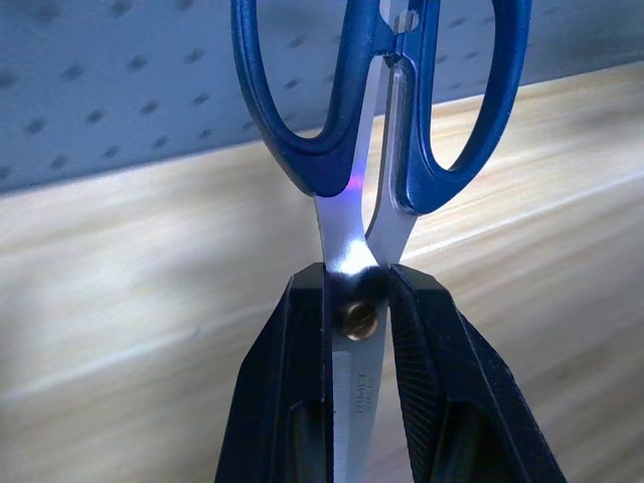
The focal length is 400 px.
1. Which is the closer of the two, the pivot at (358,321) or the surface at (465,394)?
the surface at (465,394)
